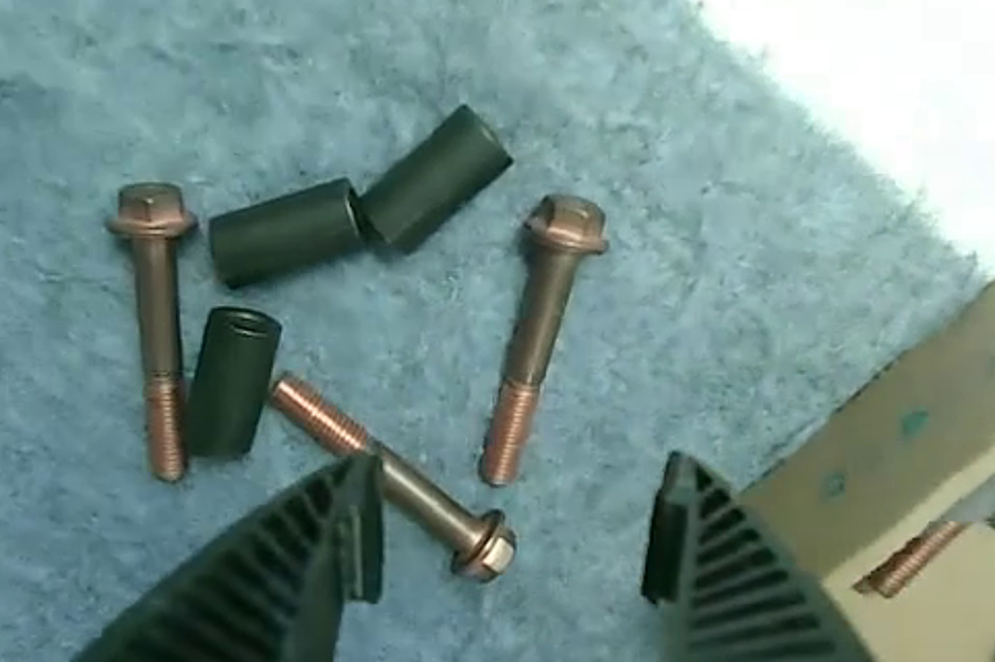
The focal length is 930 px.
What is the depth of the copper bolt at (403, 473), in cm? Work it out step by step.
Physical size ≈ 7.3 cm
Opposite edges: (295, 375), (505, 566)
Apparent size = sqrt((505 - 295)^2 + (566 - 375)^2) = 284 px
Distance from the camera = focal length * physical size / apparent size = 930 * 7.3 / 284 = 23.9 cm
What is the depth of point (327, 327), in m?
0.234
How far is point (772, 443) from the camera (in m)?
0.244
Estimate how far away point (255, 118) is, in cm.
21.9
